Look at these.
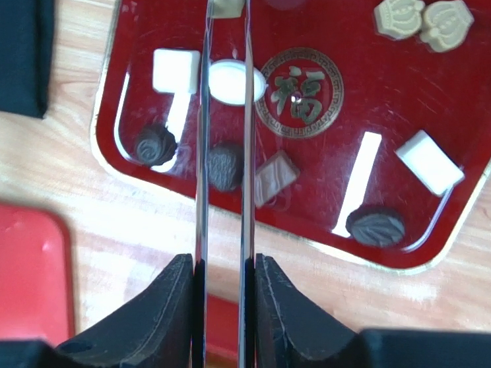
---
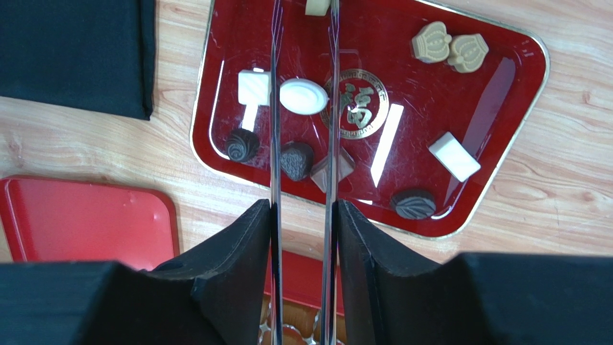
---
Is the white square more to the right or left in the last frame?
right
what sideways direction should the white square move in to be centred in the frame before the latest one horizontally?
left
